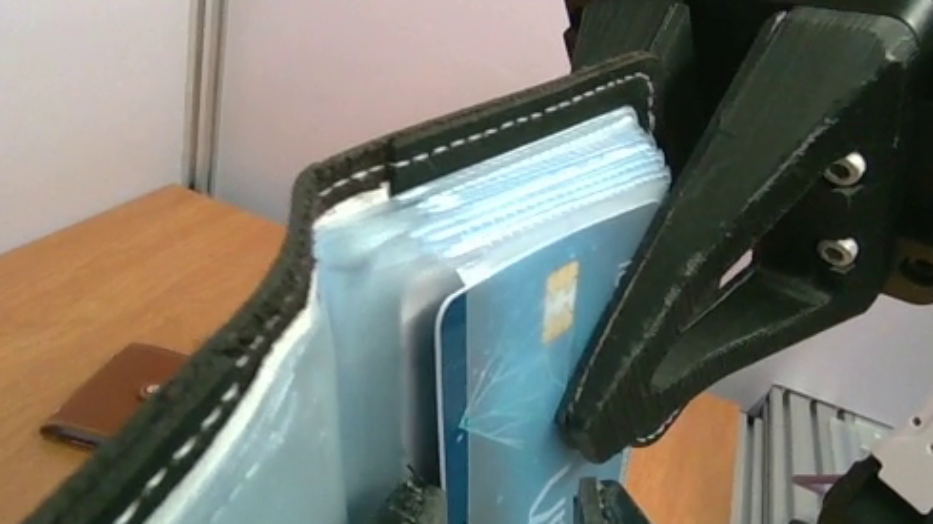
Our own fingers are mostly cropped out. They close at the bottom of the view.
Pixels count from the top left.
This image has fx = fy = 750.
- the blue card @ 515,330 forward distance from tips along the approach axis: 0.018 m
